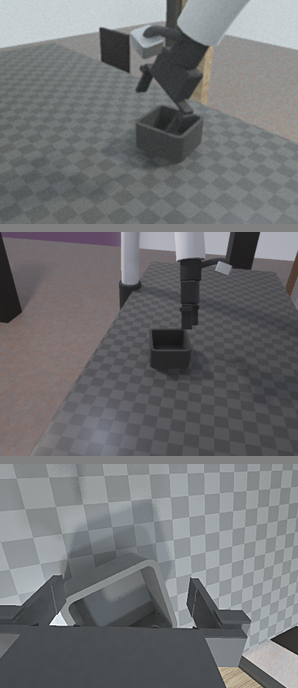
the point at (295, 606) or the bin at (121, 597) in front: The bin at (121, 597)
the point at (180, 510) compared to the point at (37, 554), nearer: The point at (37, 554)
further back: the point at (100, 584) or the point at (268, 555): The point at (268, 555)
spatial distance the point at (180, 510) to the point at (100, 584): 15.0 centimeters
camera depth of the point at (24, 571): 18.2 centimeters
